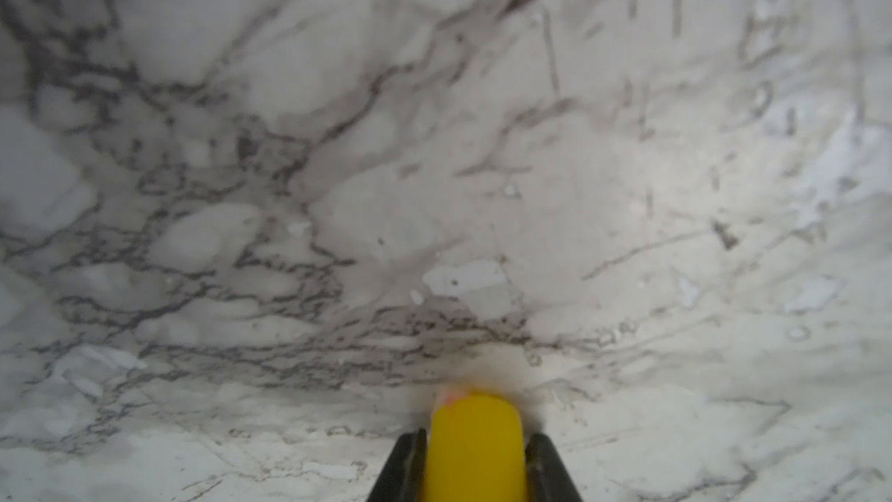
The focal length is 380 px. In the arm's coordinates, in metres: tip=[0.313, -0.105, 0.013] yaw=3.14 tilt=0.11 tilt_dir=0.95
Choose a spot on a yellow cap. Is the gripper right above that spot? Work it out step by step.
Yellow cap: pixel (473, 476)
Where the gripper would land: (467, 436)
Error right in the picture ≈ 0.002 m
Error up in the picture ≈ 0.017 m (measured parallel to the ground, though from here the point appears below the landing spot)
Picture right, in the arm's axes = (cos(yaw), sin(yaw)) = (cos(3.14), sin(3.14)) = (-1.000, 0.002)
Picture up, in the arm's axes = (-sin(yaw), cos(yaw)) = (-0.002, -1.000)
Move = error right × picture right + error up × picture up = 0.002 × (-1.000, 0.002) + 0.017 × (-0.002, -1.000) = (-0.002, -0.017) m
Goal = tip + move = (0.313, -0.105) + (-0.002, -0.017) = (0.311, -0.122) m
Length of the move = √((-0.002)² + (-0.017)²) = 0.017 m
Lined up (within 0.02 m)? 0.017 < 0.02, so yes
